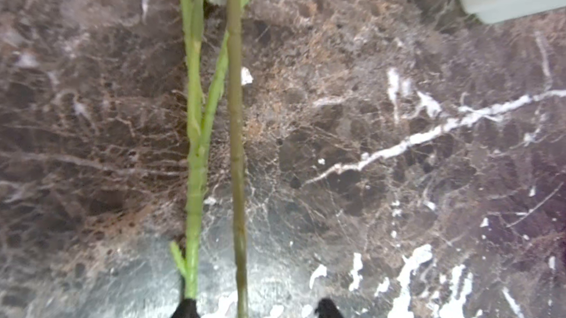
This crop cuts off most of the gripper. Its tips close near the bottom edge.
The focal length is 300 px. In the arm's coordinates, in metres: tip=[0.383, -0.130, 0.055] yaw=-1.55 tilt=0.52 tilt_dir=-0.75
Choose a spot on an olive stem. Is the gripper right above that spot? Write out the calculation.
Olive stem: at (237, 154)
Where the gripper would land: (220, 253)
Offset right in the picture ≈ 0.007 m
Offset up in the picture ≈ 0.043 m
Picture right, in the arm's axes = (cos(yaw), sin(yaw)) = (cos(-1.55), sin(-1.55)) = (0.021, -1.000)
Picture up, in the arm's axes = (-sin(yaw), cos(yaw)) = (1.000, 0.021)
Move = offset right × picture right + offset up × picture up = 0.007 × (0.021, -1.000) + 0.043 × (1.000, 0.021) = (0.043, -0.006) m
Goal = tip + move = (0.383, -0.130) + (0.043, -0.006) = (0.426, -0.136) m
Distance to move = √(0.043² + (-0.006)²) = 0.043 m
Lined up (within 0.02 m)? 0.043 ≥ 0.02, so no
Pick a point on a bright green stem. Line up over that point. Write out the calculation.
Bright green stem: at (194, 154)
Where the gripper would land: (220, 253)
Offset right in the picture ≈ -0.011 m
Offset up in the picture ≈ 0.043 m
Picture right, in the arm's axes = (cos(yaw), sin(yaw)) = (cos(-1.55), sin(-1.55)) = (0.021, -1.000)
Picture up, in the arm's axes = (-sin(yaw), cos(yaw)) = (1.000, 0.021)
Move = offset right × picture right + offset up × picture up = -0.011 × (0.021, -1.000) + 0.043 × (1.000, 0.021) = (0.043, 0.012) m
Goal = tip + move = (0.383, -0.130) + (0.043, 0.012) = (0.426, -0.118) m
Distance to move = √(0.043² + 0.012²) = 0.045 m
Lined up before the move (within 0.02 m)? 0.045 ≥ 0.02, so no
